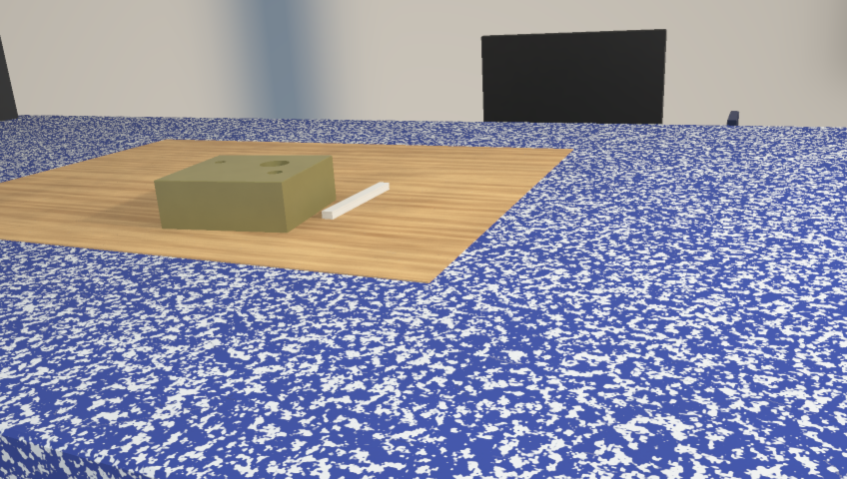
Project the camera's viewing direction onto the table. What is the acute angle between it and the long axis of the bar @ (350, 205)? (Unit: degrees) approximately 25 deg
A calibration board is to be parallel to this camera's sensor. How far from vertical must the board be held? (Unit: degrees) approximately 18 deg
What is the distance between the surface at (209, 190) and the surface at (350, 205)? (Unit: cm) approximately 10.4 centimeters
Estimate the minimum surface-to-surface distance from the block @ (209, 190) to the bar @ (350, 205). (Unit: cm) approximately 1.1 centimeters
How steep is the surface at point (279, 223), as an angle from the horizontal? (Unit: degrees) approximately 90 deg
